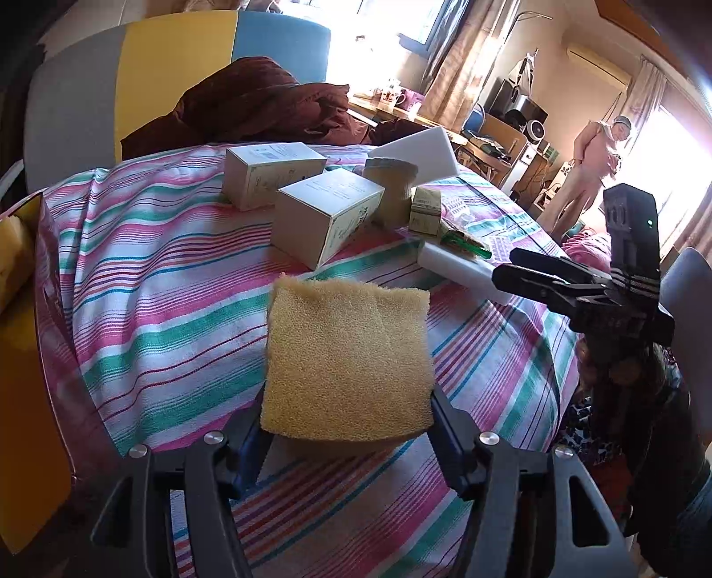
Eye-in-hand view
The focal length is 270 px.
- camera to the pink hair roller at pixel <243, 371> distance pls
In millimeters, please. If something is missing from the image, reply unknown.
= unknown
